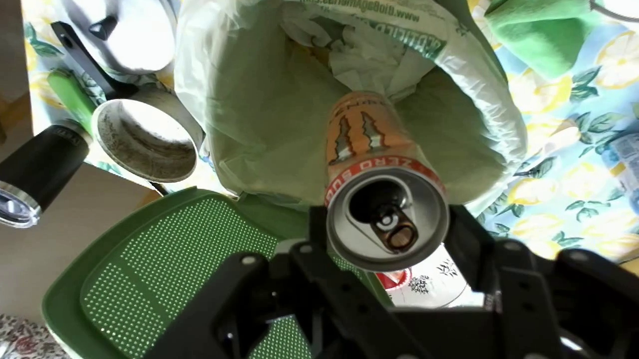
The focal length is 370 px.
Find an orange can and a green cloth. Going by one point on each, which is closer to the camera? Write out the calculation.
Orange can: at (385, 198), depth ~ 16.4 cm
Green cloth: at (542, 28), depth ~ 40.2 cm
Comparison: 16.4 < 40.2
Closer to the camera: orange can
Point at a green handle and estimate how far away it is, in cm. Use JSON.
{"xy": [76, 101], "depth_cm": 58.2}
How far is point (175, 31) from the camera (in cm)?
47.8
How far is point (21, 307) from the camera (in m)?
1.189
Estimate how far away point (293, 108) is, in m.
0.397
